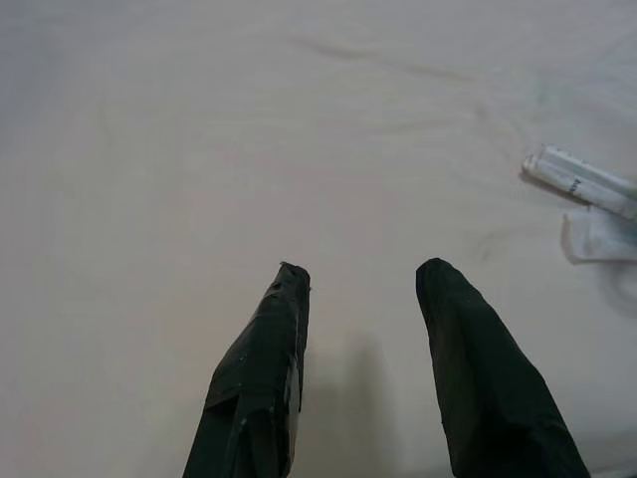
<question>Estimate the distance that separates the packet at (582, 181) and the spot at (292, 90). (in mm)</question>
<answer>274 mm</answer>
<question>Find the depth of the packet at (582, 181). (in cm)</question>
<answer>29.4 cm</answer>
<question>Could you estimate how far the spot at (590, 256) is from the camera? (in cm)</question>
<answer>27.1 cm</answer>
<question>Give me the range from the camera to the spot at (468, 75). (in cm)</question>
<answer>37.9 cm</answer>
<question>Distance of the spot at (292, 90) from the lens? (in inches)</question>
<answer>16.3 in</answer>
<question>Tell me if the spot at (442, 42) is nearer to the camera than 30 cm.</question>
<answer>no</answer>
